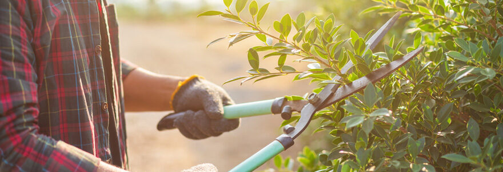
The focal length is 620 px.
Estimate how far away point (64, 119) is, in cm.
106.4
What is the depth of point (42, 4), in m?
1.016
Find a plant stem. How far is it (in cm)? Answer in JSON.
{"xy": [284, 40], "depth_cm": 102.3}
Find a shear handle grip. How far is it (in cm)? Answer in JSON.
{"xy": [227, 112], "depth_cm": 129.4}
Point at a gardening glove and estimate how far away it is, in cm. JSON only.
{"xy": [201, 109], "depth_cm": 137.3}
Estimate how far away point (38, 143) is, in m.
0.946
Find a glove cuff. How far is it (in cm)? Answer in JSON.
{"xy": [181, 87], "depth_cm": 139.7}
